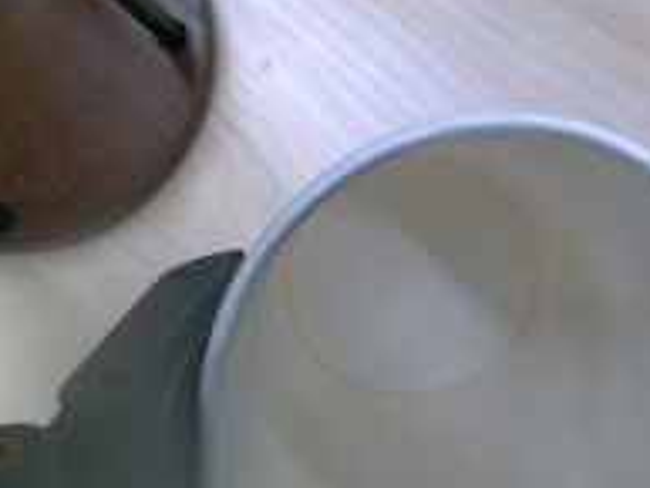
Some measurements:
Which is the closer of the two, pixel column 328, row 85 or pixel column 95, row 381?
pixel column 95, row 381
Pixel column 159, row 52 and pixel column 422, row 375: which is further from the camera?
pixel column 159, row 52
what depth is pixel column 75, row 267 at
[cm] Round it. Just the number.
20
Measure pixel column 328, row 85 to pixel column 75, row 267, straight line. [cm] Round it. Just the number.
8
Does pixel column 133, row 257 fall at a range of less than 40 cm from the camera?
yes
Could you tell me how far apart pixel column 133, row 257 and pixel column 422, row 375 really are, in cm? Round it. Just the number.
9
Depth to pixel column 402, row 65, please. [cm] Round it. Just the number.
19
